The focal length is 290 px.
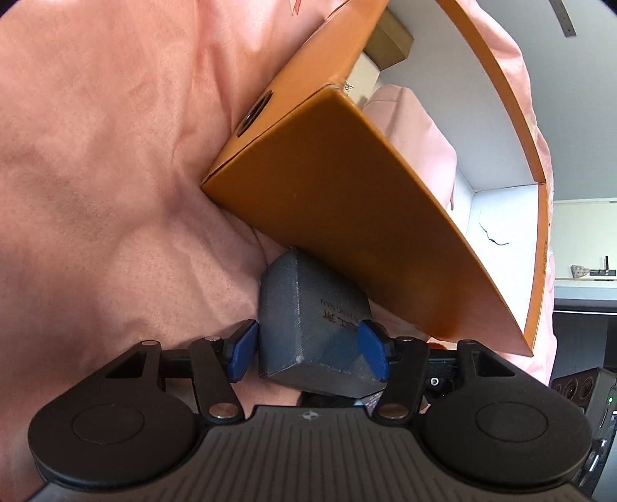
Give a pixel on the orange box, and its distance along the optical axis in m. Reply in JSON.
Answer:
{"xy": [339, 201], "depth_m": 0.100}

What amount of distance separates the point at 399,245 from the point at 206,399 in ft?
0.296

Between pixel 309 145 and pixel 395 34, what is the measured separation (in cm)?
18.2

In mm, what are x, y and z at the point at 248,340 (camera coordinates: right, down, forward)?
(-26, 36, 121)

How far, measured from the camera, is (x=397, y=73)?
234mm

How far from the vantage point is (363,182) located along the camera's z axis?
85 millimetres

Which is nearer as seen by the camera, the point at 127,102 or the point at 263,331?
the point at 127,102

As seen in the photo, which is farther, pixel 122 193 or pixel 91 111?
pixel 122 193

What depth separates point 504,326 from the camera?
0.159 metres

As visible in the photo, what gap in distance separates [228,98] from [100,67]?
0.085 meters

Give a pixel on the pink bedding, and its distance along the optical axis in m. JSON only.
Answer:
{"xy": [108, 155], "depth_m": 0.082}

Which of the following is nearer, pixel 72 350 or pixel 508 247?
pixel 72 350

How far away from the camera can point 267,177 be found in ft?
0.337

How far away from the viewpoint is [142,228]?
113 millimetres

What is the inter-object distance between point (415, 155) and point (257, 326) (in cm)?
14.0

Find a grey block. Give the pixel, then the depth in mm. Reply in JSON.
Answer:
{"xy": [309, 321], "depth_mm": 129}

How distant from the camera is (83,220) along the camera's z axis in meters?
0.074

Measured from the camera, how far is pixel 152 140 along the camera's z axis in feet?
0.361

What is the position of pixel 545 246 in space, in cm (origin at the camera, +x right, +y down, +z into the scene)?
(26.3, -1.3, 23.9)

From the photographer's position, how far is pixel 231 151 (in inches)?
4.57
